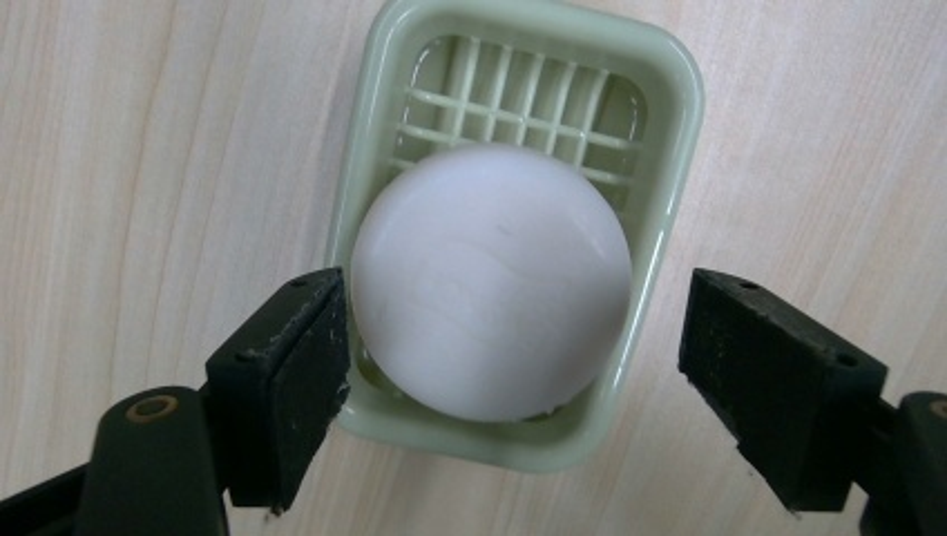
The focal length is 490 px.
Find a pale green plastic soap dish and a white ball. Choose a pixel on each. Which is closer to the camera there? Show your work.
Pale green plastic soap dish: at (561, 79), depth ≈ 12.7 cm
White ball: at (492, 260), depth ≈ 10.3 cm
Comparison: 10.3 < 12.7
Closer to the camera: white ball
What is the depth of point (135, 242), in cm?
15.5
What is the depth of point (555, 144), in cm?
13.4
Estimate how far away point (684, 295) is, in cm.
16.0
